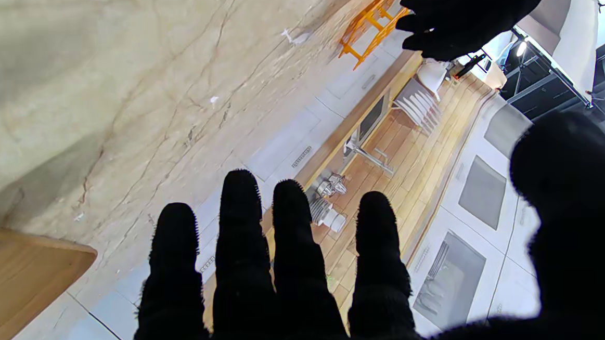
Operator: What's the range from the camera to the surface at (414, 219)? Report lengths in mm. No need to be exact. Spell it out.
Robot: seven hundred eighteen millimetres
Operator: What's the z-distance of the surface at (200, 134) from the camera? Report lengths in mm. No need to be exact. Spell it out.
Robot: three hundred five millimetres
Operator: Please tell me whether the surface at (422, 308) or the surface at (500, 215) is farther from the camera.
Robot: the surface at (500, 215)
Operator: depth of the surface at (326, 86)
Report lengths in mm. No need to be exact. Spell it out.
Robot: eight hundred twenty-one millimetres
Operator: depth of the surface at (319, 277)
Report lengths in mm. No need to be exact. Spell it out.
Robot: one hundred three millimetres
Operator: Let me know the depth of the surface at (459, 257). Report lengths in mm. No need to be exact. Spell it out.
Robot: seven hundred five millimetres
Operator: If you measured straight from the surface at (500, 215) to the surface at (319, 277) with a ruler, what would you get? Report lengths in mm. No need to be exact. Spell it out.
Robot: eight hundred eighty-six millimetres
